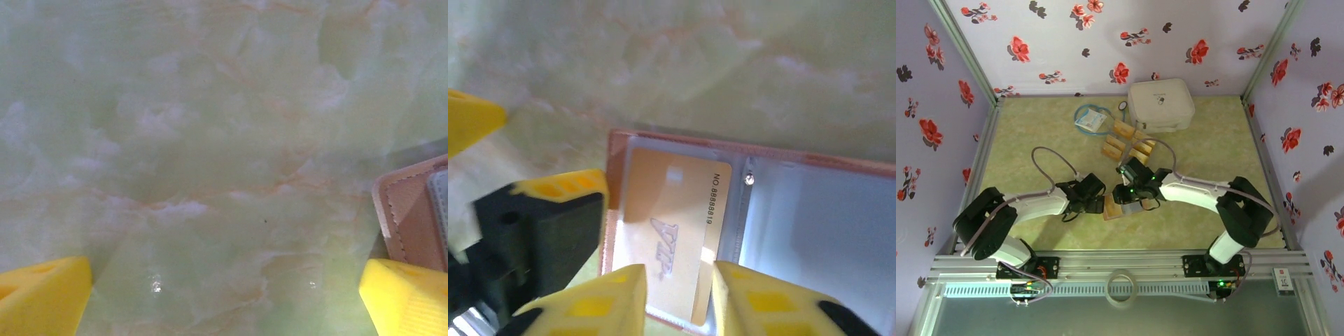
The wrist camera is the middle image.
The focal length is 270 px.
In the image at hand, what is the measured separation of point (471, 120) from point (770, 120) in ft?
0.610

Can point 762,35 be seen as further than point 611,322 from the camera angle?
Yes

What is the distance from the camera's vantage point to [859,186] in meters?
0.112

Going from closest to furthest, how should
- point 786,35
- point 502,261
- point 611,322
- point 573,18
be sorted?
point 611,322, point 502,261, point 786,35, point 573,18

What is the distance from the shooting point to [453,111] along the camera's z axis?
6.54 inches

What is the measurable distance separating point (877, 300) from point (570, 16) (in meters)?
0.219

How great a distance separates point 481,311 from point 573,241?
4.4 cm

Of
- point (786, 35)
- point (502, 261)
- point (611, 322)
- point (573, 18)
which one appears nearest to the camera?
point (611, 322)

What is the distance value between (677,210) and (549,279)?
0.065 meters

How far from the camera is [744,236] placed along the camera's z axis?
12.8 centimetres

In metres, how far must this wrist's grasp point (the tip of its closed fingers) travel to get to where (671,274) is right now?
0.054

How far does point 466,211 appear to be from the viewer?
0.744 feet

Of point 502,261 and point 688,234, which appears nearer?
point 502,261

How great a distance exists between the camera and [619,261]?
15.8cm

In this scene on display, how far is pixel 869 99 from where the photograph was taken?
112 millimetres

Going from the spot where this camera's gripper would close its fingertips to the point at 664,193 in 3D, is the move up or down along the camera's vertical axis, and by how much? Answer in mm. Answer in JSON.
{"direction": "up", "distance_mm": 24}

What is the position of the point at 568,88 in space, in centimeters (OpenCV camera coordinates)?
(-6.7, -5.1, 17.4)

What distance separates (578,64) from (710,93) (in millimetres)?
88

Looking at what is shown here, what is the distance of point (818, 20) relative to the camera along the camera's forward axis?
0.384ft

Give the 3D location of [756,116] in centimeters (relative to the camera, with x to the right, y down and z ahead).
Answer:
(4.0, -2.5, 13.0)

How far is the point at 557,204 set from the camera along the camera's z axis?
0.108 meters

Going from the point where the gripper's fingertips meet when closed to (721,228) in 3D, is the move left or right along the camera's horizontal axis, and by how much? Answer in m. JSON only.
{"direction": "right", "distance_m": 0.021}

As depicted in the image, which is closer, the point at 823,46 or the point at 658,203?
the point at 823,46

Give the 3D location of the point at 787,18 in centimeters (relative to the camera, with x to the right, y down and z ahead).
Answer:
(5.1, -6.8, 12.2)

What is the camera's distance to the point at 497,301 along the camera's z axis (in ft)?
0.339

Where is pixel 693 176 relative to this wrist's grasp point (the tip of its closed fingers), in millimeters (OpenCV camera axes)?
(8, -33, 41)

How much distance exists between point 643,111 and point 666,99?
0.016 metres
